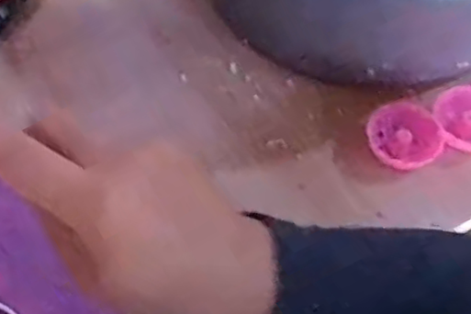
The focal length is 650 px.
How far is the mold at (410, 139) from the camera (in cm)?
56.5
